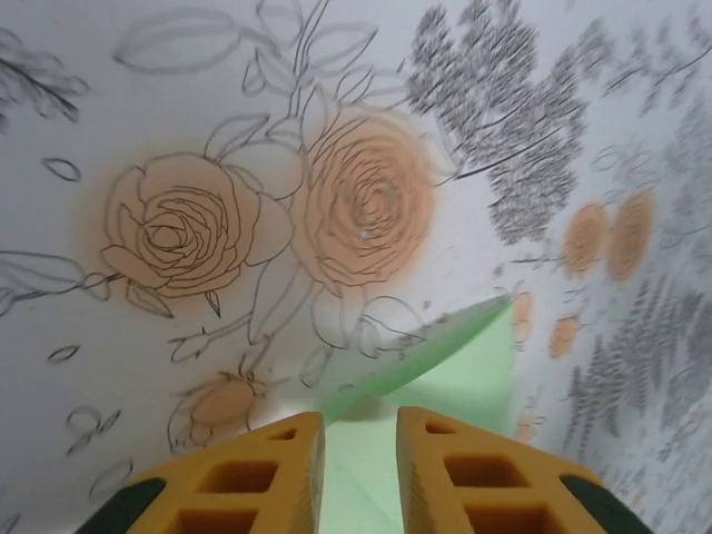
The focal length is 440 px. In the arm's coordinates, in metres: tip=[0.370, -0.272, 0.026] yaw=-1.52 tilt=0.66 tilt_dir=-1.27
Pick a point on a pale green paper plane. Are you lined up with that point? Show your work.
Pale green paper plane: at (467, 356)
Going straight down, the gripper lands at: (318, 395)
Gap right in the image ≈ 0.055 m
Gap up in the image ≈ -0.009 m (measured in the arm's xy plane; from this camera angle, the point appears above the landing spot)
Image right, in the arm's axes = (cos(yaw), sin(yaw)) = (cos(-1.52), sin(-1.52)) = (0.051, -0.999)
Image up, in the arm's axes = (-sin(yaw), cos(yaw)) = (0.999, 0.051)
Move = gap right × image right + gap up × image up = 0.055 × (0.051, -0.999) + (-0.009) × (0.999, 0.051) = (-0.006, -0.055) m
Goal = tip + move = (0.370, -0.272) + (-0.006, -0.055) = (0.364, -0.327) m
Distance to move = √((-0.006)² + (-0.055)²) = 0.055 m
Lined up (within 0.02 m)? 0.055 ≥ 0.02, so no
